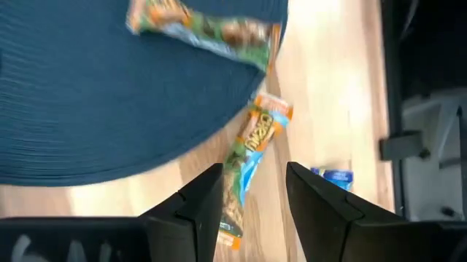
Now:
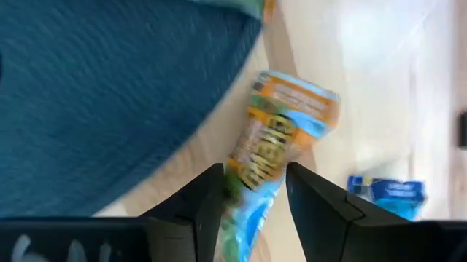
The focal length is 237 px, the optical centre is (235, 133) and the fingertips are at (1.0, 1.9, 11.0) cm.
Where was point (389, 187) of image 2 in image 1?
[334, 174]
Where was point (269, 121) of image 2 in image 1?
[261, 117]
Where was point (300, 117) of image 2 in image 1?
[276, 115]
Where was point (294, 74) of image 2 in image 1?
[277, 94]
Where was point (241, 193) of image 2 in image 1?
[246, 152]
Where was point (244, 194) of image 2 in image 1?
[247, 152]
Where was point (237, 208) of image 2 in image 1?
[243, 161]
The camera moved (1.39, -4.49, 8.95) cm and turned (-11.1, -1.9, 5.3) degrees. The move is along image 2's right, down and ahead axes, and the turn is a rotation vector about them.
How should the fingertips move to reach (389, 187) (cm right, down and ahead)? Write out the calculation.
Match in image 1: (334, 174)
Lens distortion: small
Corrected for the turn = (334, 174) rotated by (11.1, 1.9, -5.3) degrees = (344, 118)
Disparity in y = 118 − 187 = -69 px
Pixels from centre = 118 − 133 = -15 px
Depth = (focal length × move down − pixels from centre × move ahead) ÷ disparity = (237 × (-4.49) − (-15) × 8.95) ÷ (-69) = (-1064.13 − (-134.25)) ÷ (-69) = -929.88 ÷ (-69) = 13.5 cm
Right of the camera = (x − centre x) × depth ÷ focal length = (389 − 235) × 13.5 ÷ 237 = 8.8 cm
Down from the camera = (y − centre y) × depth ÷ focal length = (187 − 133) × 13.5 ÷ 237 = 3.1 cm
From the fingertips = (right, down, depth) − fingertips = (8.8, 3.1, 13.5) − (1.0, 1.9, 11.0) = (7.8, 1.2, 2.5) cm
Is that point where the fingertips would close? no
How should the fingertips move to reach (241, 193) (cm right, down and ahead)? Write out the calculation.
Match in image 1: (246, 152)
Lens distortion: small
Corrected for the turn = (246, 152) rotated by (11.1, 1.9, -5.3) degrees = (254, 105)
Disparity in y = 105 − 193 = -88 px
Pixels from centre = 105 − 133 = -28 px
Depth = (focal length × move down − pixels from centre × move ahead) ÷ disparity = (237 × (-4.49) − (-28) × 8.95) ÷ (-88) = (-1064.13 − (-250.6)) ÷ (-88) = -813.53 ÷ (-88) = 9.2 cm
Right of the camera = (x − centre x) × depth ÷ focal length = (241 − 235) × 9.2 ÷ 237 = 0.2 cm
Down from the camera = (y − centre y) × depth ÷ focal length = (193 − 133) × 9.2 ÷ 237 = 2.3 cm
From the fingertips = (right, down, depth) − fingertips = (0.2, 2.3, 9.2) − (1.0, 1.9, 11.0) = (-0.8, 0.4, -1.8) cm
Is that point where the fingertips would close? yes
